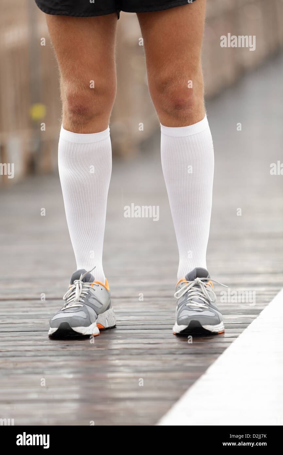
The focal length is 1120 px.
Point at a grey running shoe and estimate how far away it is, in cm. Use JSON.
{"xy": [83, 308], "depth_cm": 254.9}
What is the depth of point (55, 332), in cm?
251.7
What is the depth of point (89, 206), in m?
2.63
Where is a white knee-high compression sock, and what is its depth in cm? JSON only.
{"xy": [189, 189], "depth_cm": 258.5}
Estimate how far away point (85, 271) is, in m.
2.64
